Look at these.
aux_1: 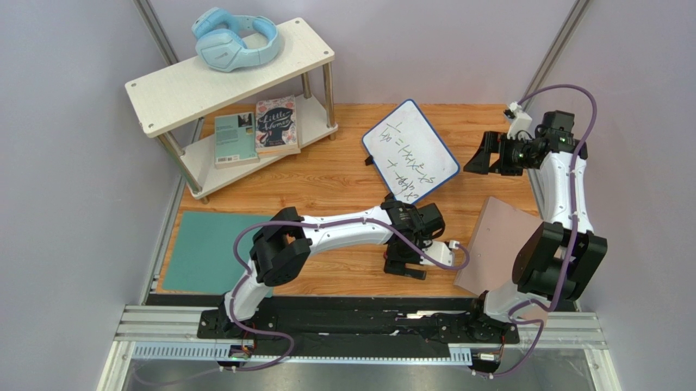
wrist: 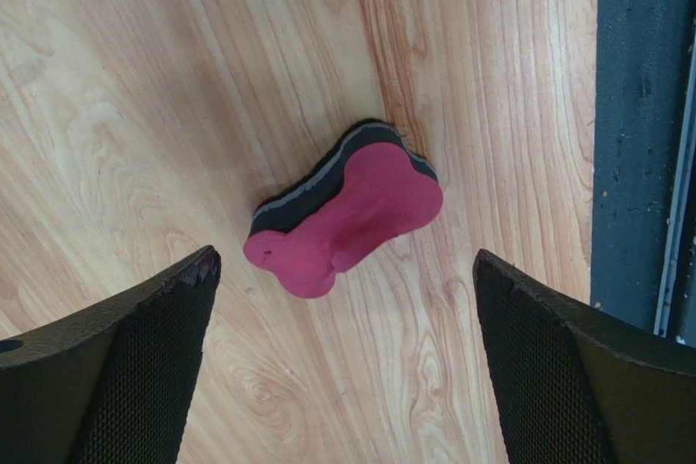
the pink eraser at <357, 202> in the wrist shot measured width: 0.04m
